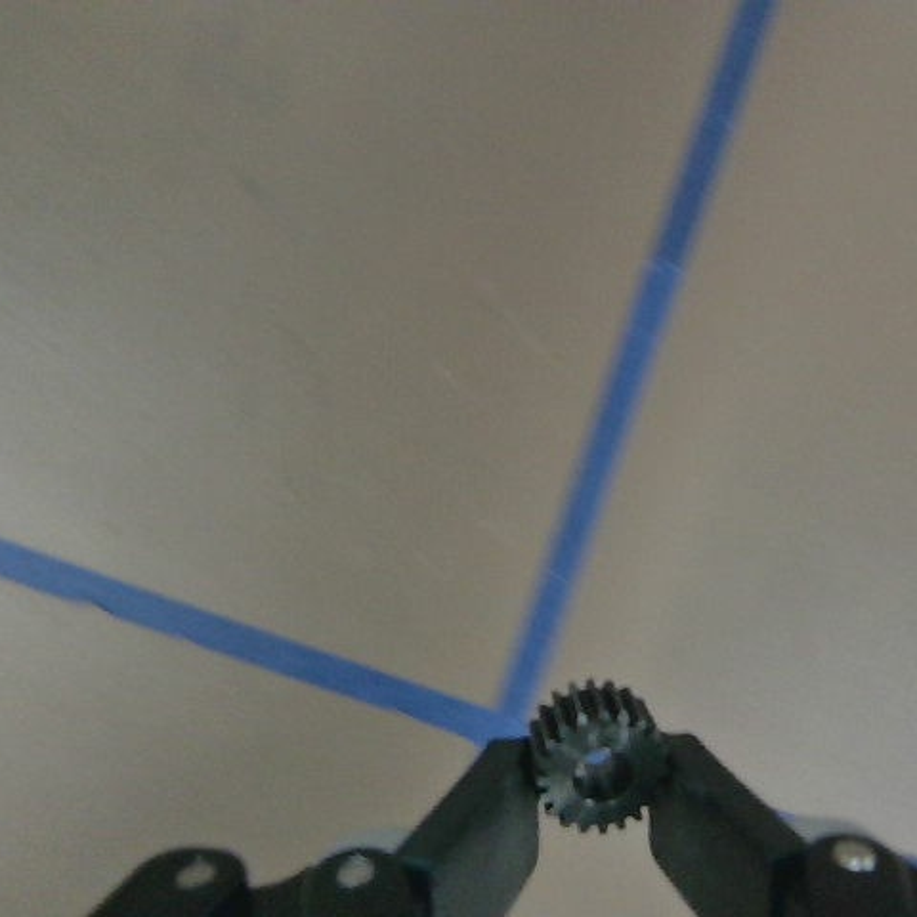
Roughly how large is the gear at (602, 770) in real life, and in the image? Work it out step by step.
True span ≈ 2.0 cm
Edge pixels: (580, 688), (617, 825)
Apparent span = √((617 − 580)² + (825 − 688)²) = 142 px
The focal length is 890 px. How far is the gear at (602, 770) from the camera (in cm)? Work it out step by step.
Distance = focal length × true span / apparent span = 890 × 2.0 / 142 = 12.5 cm
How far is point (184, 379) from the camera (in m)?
0.236
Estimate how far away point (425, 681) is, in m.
0.246
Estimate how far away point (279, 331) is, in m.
0.236
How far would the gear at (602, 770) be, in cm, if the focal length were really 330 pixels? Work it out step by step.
Distance = focal length × true span / apparent span = 330 × 2.0 / 142 = 4.6 cm
